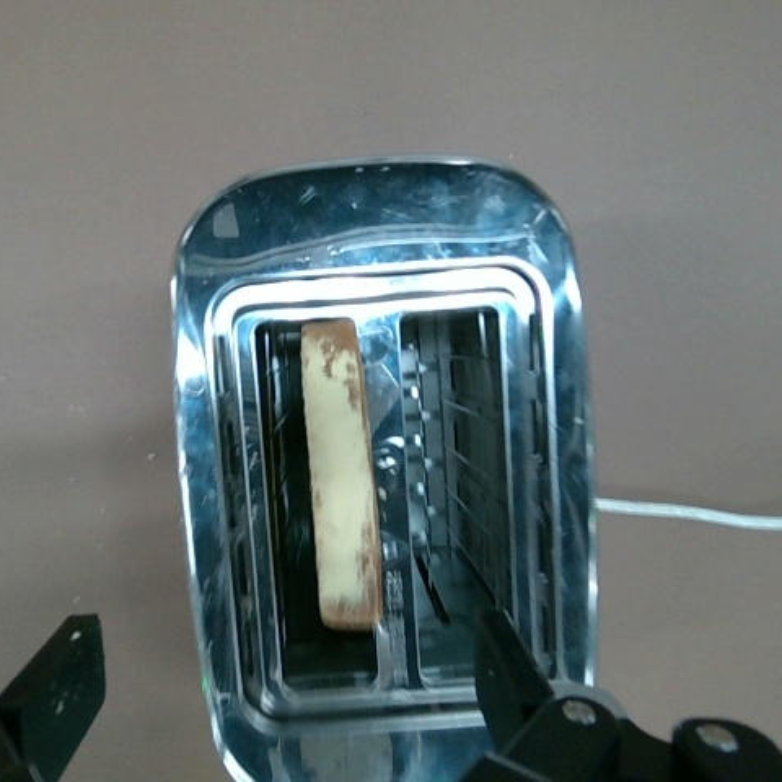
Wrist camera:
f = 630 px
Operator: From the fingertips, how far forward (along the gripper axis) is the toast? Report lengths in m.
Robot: 0.044 metres.
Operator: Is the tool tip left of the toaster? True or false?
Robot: True.
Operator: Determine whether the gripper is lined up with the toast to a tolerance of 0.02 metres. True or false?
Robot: False.
